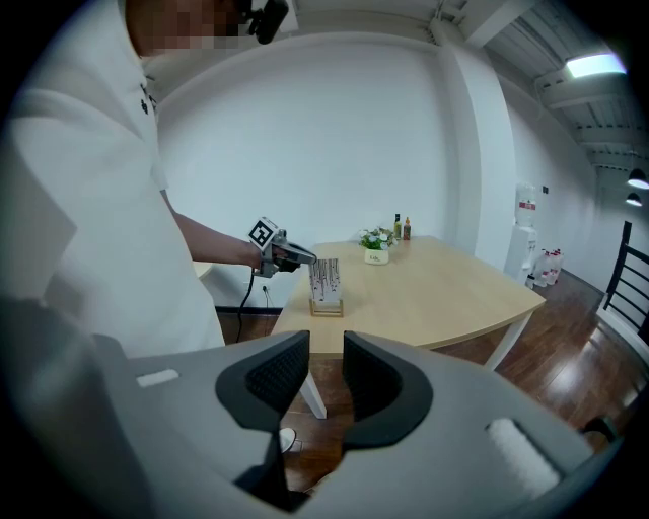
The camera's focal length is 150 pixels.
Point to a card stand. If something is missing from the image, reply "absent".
327,313
